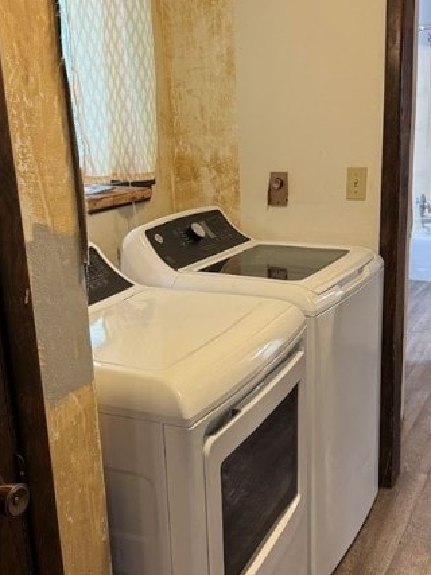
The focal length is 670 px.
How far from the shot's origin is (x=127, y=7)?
2208 millimetres

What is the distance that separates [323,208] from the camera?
240 centimetres

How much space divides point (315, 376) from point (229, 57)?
4.09ft

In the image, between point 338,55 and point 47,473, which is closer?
point 47,473

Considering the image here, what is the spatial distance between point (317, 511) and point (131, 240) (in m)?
0.97

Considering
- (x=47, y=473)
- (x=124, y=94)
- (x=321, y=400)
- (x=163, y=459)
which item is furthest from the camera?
(x=124, y=94)

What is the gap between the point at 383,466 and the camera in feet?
8.28

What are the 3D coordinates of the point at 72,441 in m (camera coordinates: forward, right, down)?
(1.12, -0.24, 0.26)

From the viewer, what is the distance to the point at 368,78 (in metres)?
2.23

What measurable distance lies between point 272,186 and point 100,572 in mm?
1589

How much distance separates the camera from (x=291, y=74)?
92.5 inches

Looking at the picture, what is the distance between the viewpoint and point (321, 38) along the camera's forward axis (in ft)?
7.50

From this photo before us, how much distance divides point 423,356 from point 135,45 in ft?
8.21

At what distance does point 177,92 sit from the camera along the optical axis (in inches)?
98.5

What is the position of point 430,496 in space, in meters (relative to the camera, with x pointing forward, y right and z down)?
(2.49, 0.80, 0.78)

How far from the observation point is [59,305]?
1057 millimetres

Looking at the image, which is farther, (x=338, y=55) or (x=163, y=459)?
(x=338, y=55)

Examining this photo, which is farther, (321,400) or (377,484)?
(377,484)

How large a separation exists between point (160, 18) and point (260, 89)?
17.2 inches

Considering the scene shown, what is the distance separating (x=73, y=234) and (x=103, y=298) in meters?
0.69

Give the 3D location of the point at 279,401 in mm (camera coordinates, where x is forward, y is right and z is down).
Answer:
(1482, 142, 254)

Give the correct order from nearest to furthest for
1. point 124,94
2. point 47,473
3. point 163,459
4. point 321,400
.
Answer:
point 47,473
point 163,459
point 321,400
point 124,94

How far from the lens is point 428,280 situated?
555 cm
